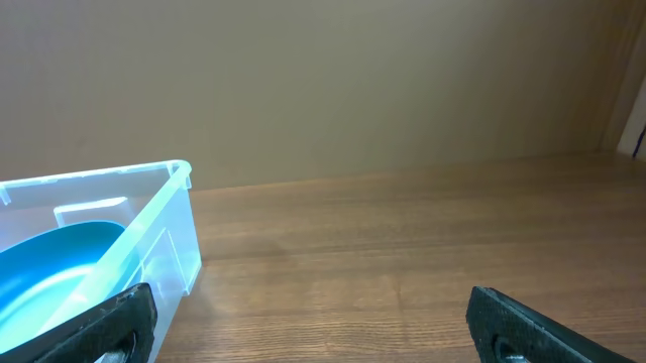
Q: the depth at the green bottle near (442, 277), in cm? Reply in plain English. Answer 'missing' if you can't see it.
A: missing
